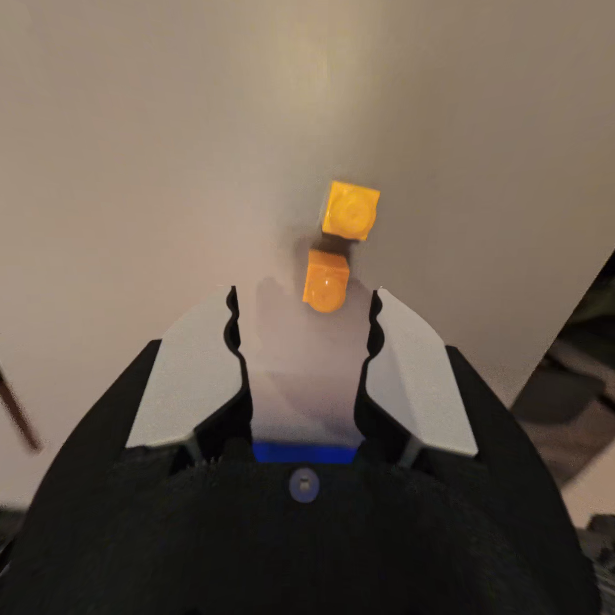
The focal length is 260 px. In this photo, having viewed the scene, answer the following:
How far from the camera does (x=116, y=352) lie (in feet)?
0.904

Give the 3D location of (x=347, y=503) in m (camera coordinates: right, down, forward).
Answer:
(0.007, 0.036, 0.047)

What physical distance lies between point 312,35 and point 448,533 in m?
0.235

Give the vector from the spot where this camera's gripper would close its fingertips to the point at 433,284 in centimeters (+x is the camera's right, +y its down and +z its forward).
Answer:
(11.4, -1.1, 8.7)

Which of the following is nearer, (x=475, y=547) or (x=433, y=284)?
(x=475, y=547)

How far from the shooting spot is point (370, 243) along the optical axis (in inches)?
8.50

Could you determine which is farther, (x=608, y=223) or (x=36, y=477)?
(x=36, y=477)

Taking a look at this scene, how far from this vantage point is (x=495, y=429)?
64 mm

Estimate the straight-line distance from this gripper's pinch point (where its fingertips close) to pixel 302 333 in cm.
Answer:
12.1

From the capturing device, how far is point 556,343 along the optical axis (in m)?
0.353

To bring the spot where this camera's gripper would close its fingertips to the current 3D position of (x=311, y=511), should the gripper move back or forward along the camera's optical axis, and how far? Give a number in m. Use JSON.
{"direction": "back", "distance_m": 0.098}

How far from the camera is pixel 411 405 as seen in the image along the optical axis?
0.227 ft

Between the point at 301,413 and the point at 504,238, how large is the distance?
0.267 m

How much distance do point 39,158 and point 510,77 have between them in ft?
1.094

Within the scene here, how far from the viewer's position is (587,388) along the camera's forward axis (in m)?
0.344

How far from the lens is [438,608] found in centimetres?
3.7

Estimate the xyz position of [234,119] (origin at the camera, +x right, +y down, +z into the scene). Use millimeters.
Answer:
(-50, -130, 179)

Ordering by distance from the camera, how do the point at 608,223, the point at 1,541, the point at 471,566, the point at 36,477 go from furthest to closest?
1. the point at 1,541
2. the point at 36,477
3. the point at 608,223
4. the point at 471,566

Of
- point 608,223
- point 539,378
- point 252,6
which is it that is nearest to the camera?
point 252,6

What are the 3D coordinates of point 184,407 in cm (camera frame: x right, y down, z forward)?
(-3.2, 2.6, 6.7)

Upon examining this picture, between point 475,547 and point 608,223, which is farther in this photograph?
point 608,223

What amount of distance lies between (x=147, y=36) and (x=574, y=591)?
0.282m

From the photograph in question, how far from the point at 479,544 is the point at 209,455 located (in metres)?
0.059

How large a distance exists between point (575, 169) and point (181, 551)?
0.962ft

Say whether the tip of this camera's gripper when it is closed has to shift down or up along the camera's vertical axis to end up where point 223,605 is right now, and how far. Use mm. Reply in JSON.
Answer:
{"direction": "down", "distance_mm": 52}

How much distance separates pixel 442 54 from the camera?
0.160 meters

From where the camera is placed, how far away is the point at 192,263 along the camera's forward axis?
0.751 feet
